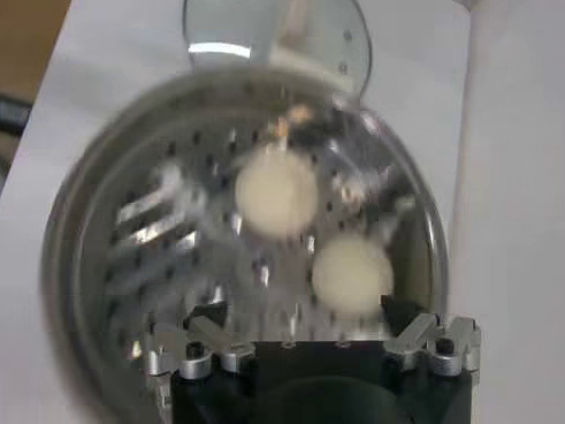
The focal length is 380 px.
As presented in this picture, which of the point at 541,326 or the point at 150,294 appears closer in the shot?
the point at 150,294

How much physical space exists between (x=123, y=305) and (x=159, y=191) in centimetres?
9.6

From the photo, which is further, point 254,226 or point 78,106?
point 78,106

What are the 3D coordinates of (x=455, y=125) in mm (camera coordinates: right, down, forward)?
(289, -145, 629)

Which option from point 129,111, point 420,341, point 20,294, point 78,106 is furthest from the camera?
point 78,106

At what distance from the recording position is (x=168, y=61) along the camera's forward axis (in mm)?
500

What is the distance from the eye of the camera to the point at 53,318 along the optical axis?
0.727 feet

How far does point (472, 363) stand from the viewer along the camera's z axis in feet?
0.51

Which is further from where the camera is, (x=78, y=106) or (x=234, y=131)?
(x=78, y=106)

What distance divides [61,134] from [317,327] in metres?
0.36

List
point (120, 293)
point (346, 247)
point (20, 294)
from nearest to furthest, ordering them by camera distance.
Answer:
point (120, 293) → point (346, 247) → point (20, 294)

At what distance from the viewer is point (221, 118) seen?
33.6 centimetres

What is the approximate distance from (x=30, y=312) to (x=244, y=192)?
0.938 ft

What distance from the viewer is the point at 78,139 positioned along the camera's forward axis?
452 mm

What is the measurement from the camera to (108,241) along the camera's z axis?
30.2 cm

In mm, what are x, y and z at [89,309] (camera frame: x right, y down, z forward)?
(-144, 73, 282)

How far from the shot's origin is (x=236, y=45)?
0.53m

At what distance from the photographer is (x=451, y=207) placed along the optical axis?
601mm

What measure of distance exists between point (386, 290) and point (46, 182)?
15.24 inches

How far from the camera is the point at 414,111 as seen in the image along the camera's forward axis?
0.61 metres

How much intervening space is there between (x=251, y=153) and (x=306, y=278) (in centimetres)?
12.5

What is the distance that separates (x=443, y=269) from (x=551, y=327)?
222mm

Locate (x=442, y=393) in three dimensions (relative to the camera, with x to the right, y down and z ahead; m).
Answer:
(0.059, 0.067, 0.137)
